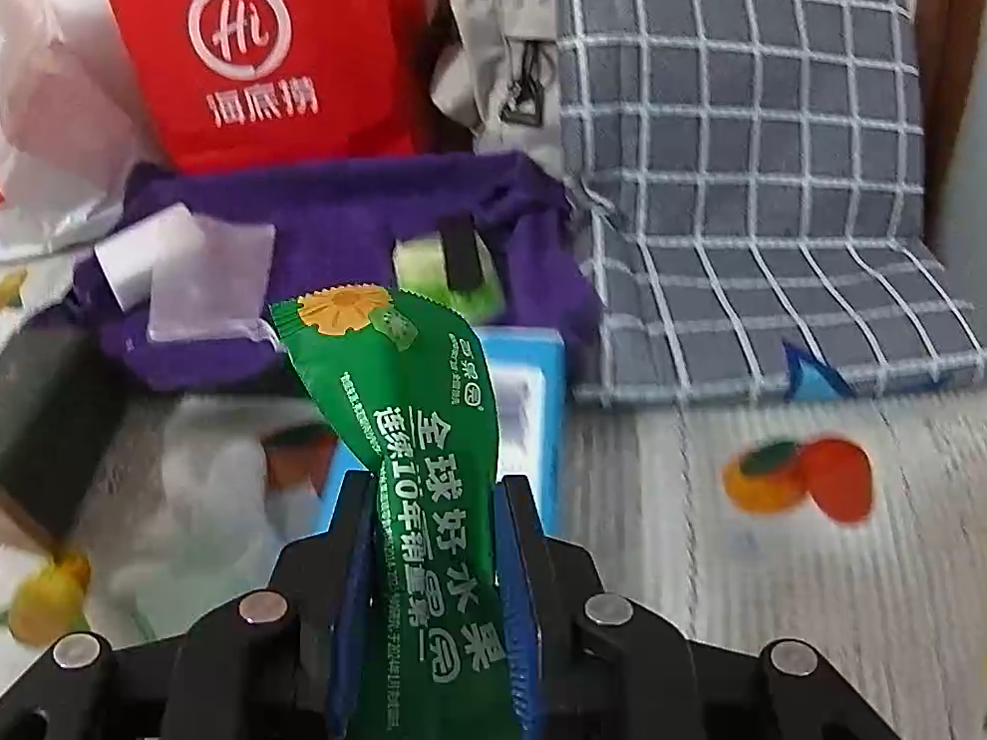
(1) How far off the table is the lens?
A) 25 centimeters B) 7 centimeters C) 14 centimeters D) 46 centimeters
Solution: A) 25 centimeters
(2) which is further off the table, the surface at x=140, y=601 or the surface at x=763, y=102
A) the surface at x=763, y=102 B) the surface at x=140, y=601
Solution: A) the surface at x=763, y=102
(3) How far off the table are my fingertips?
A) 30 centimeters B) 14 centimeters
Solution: B) 14 centimeters
